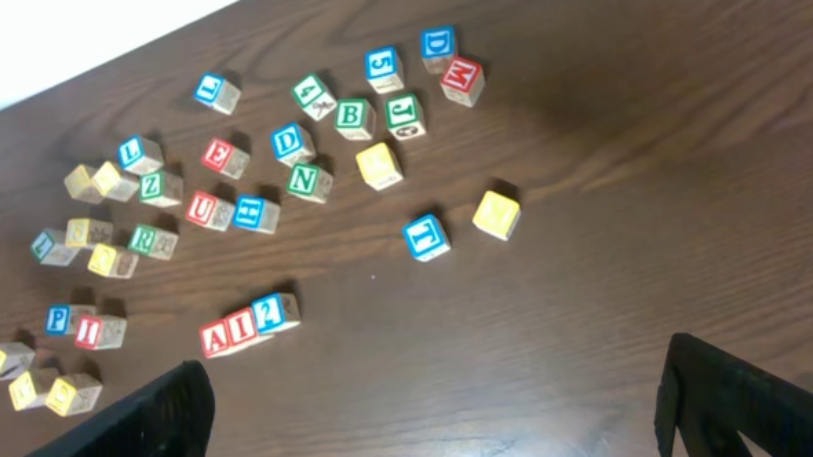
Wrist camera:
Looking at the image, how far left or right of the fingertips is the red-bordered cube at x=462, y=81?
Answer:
3.3 centimeters to the right.
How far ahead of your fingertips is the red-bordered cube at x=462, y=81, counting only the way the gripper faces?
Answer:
34.9 centimeters.
